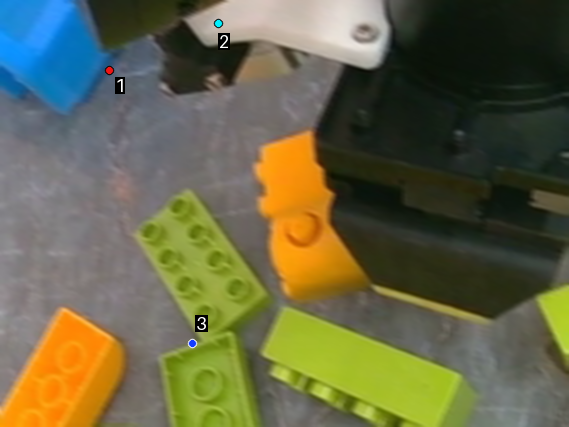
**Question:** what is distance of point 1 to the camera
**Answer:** The camera is 40.3cm from point 1.

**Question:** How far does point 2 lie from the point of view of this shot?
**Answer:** Point 2 sits about 20.6cm away.

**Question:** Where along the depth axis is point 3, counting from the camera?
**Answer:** About 32.2cm.

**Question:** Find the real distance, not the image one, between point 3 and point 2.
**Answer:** Close to 15.5cm.

